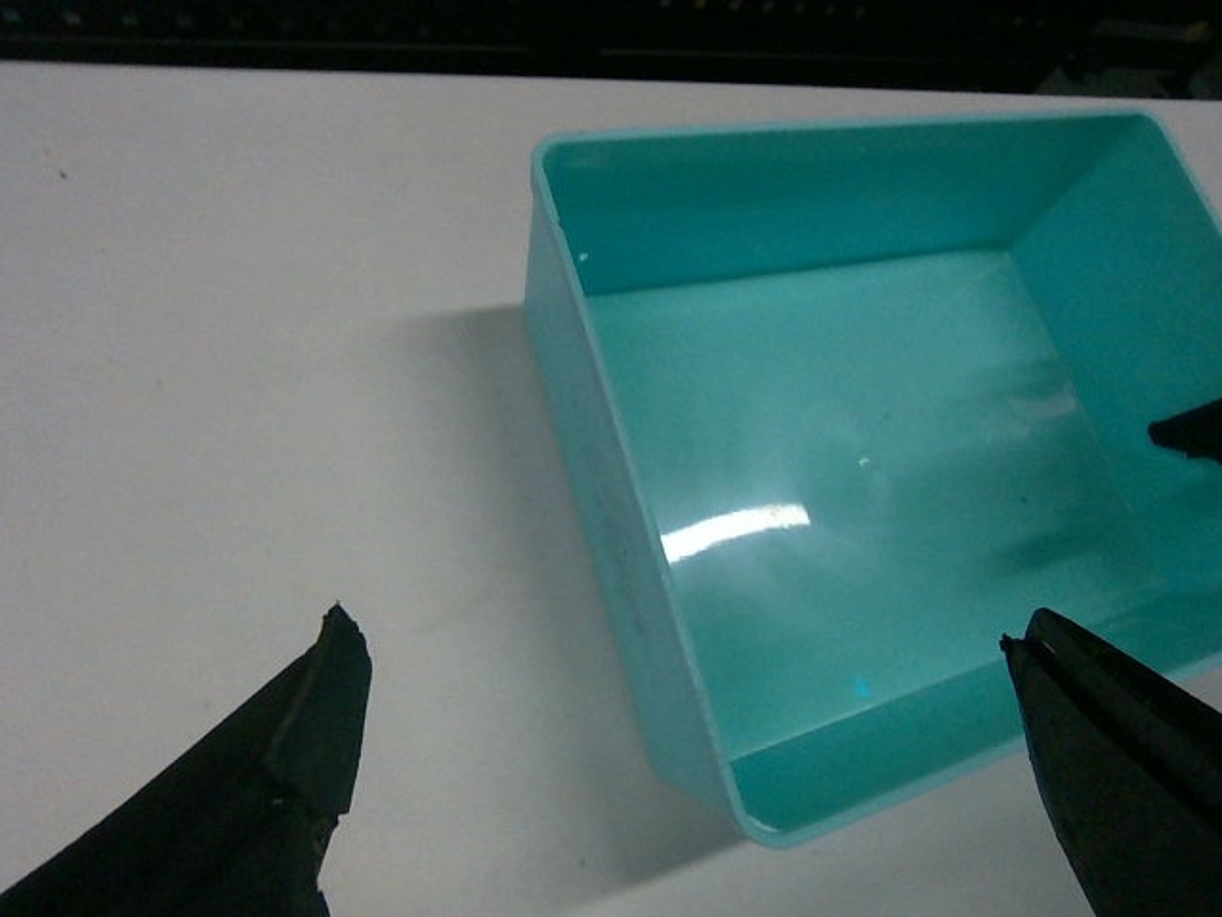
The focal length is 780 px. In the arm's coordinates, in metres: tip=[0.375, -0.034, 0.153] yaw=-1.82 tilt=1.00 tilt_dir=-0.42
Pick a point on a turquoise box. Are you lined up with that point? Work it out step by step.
Turquoise box: pixel (860, 363)
Going straight down, the gripper lands at: (519, 778)
Gap right in the image: about 0.169 m
Gap up in the image: about 0.201 m
Image right, in the arm's axes = (cos(yaw), sin(yaw)) = (cos(-1.82), sin(-1.82)) = (-0.247, -0.969)
Image up, in the arm's axes = (-sin(yaw), cos(yaw)) = (0.969, -0.247)
Move = gap right * image right + gap up * image up = 0.169 * (-0.247, -0.969) + 0.201 * (0.969, -0.247) = (0.153, -0.213) m
Target = tip + move = (0.375, -0.034) + (0.153, -0.213) = (0.528, -0.247) m
Length of the move = sqrt(0.153^2 + (-0.213)^2) = 0.262 m
Lined up (within 0.02 m)? 0.262 >= 0.02, so no
